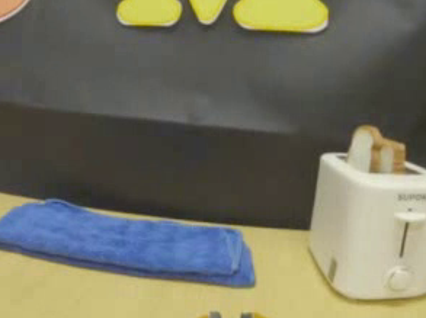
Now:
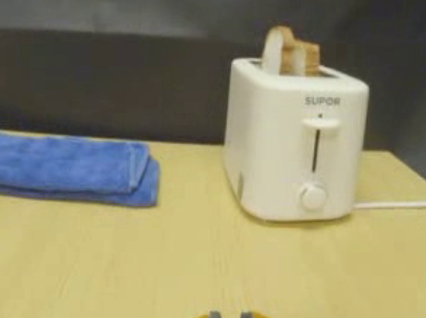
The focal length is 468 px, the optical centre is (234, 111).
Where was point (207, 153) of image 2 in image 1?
[294, 237]
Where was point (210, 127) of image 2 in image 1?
[297, 213]
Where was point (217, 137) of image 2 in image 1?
[304, 222]
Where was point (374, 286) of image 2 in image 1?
out of view
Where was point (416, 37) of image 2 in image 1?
out of view
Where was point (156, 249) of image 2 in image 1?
out of view
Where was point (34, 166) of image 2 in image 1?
[138, 246]
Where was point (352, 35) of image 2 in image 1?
out of view
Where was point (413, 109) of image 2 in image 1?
out of view
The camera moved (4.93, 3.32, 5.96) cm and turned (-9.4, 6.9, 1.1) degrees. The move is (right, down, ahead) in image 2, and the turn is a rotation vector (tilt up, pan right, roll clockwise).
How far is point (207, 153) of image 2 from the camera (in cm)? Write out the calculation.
Same point in image 1: (294, 237)
Lens distortion: too large to triangulate
Depth ~ 70.4 cm
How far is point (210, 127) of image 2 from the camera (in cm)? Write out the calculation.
Same point in image 1: (297, 213)
Lens distortion: too large to triangulate
Depth ~ 72.3 cm
